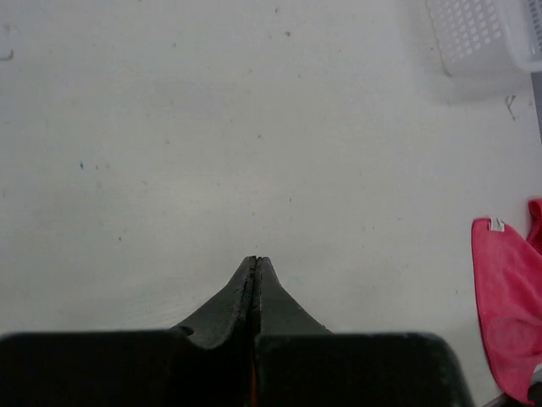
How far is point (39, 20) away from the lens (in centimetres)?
25.0

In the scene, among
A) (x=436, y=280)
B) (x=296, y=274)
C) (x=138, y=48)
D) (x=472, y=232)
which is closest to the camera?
(x=138, y=48)

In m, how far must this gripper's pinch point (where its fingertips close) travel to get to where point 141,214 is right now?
0.160

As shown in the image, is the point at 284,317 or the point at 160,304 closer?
the point at 284,317

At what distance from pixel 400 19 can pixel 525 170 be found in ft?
1.142

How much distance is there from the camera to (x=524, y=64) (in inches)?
15.15

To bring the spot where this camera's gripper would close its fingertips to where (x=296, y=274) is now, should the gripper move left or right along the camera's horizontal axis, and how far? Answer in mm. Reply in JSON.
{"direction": "right", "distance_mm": 29}

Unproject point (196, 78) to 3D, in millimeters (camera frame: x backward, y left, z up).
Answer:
(-304, 74, 118)

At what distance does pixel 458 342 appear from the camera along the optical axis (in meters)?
0.441

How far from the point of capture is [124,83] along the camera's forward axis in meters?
0.274

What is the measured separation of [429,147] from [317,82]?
0.193 m

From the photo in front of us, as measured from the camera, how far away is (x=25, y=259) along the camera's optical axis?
231mm

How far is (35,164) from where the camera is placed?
24.0 cm

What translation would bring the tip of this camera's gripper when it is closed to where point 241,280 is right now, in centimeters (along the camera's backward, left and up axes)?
(3.8, 0.3, 0.0)

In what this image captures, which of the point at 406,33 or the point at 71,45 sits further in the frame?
the point at 406,33

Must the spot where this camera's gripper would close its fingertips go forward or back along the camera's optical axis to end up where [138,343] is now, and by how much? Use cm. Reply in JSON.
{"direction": "back", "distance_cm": 11.6}

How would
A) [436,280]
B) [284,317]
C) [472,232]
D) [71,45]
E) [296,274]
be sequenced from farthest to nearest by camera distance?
[472,232] > [436,280] > [296,274] > [71,45] > [284,317]

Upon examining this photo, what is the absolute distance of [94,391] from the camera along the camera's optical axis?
0.030m

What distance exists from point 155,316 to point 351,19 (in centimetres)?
39.8

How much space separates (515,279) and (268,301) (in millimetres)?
560

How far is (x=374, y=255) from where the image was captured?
0.384 metres

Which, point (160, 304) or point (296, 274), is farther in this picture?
point (296, 274)

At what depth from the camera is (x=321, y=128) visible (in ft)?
1.199

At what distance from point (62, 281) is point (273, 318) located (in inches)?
8.86

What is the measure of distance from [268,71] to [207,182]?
0.448ft

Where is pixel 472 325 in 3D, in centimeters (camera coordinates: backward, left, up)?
(-46.0, -27.7, -16.7)

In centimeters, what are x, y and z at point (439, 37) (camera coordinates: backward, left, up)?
(-47.2, -23.7, 24.3)
